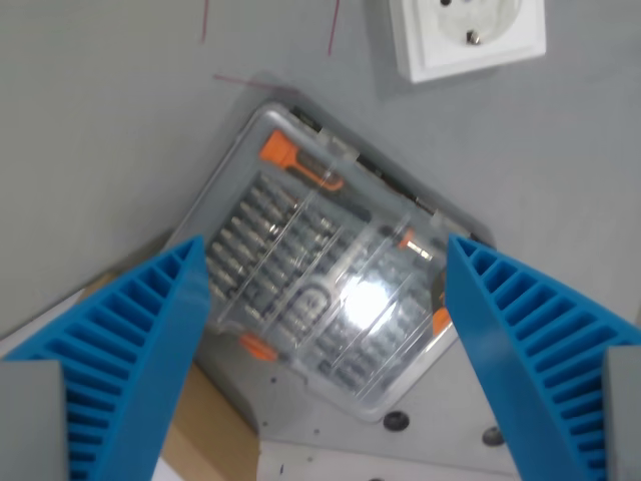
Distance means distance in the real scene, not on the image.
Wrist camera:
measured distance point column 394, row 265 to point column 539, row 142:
0.10 m
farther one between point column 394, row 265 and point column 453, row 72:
point column 394, row 265
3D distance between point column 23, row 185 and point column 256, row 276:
0.14 m
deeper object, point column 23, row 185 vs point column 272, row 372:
point column 272, row 372
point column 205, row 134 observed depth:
0.33 m
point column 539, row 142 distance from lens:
0.34 m
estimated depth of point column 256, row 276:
0.35 m
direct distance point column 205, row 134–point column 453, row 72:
0.14 m
